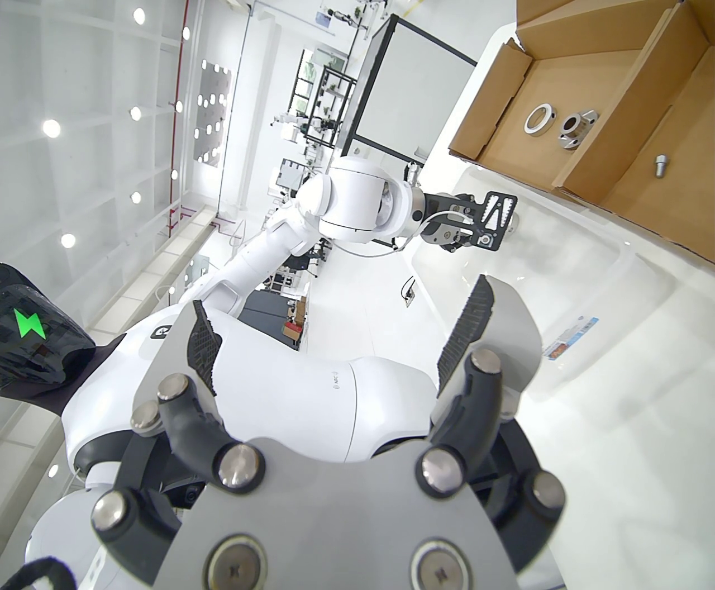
The photo places the flanged hub seen at x=575, y=129 at a depth of 33.6 centimeters.
Pixel x=328, y=124 sits 371.9 centimeters from the camera.
Relative to the camera, pixel x=490, y=260 sits at a depth of 45.7 centimeters.
The distance from the camera to pixel x=275, y=385 comes out to 44.6 centimeters.
